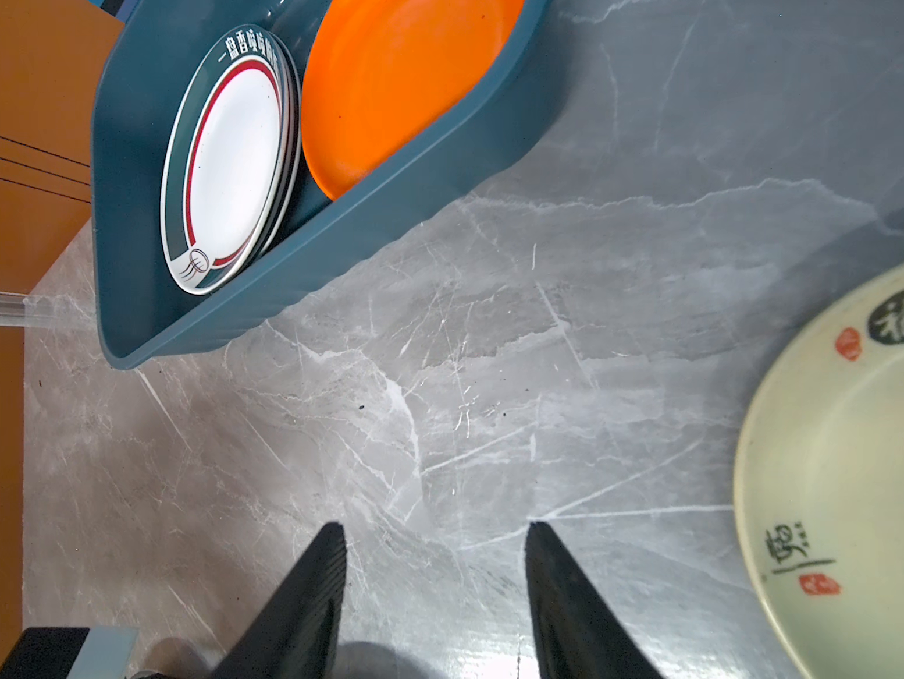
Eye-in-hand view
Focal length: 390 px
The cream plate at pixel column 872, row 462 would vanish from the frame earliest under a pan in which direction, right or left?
left

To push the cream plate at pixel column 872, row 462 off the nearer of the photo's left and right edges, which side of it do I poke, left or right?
left

